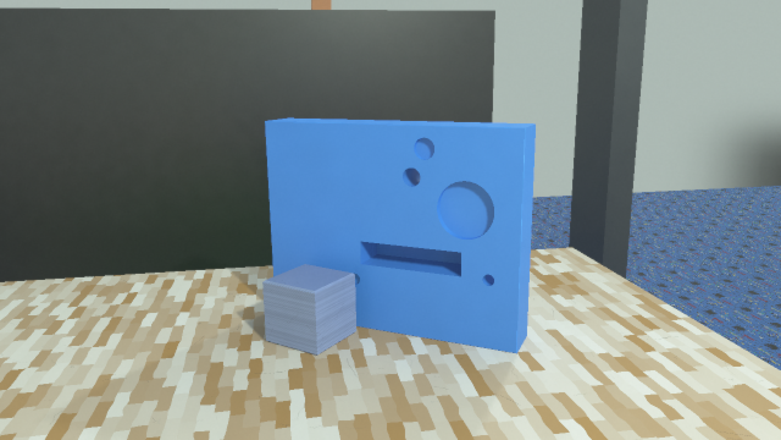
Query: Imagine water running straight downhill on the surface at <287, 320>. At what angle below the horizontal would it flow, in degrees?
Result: 90 degrees
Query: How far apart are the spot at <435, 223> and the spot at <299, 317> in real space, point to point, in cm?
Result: 12.0 cm
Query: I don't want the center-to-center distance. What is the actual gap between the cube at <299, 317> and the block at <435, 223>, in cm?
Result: 0.4 cm
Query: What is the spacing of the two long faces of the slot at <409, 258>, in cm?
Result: 1.9 cm
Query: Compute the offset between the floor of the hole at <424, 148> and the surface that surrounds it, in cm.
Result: 0.4 cm
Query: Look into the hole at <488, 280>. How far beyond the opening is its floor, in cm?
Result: 0.8 cm
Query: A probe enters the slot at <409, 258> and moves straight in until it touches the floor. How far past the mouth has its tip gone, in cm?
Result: 3.0 cm
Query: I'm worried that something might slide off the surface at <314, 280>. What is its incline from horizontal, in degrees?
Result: 0 degrees
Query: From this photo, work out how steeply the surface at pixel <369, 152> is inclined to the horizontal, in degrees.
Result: 90 degrees
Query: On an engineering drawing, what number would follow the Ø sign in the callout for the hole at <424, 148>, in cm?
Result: 1.6 cm
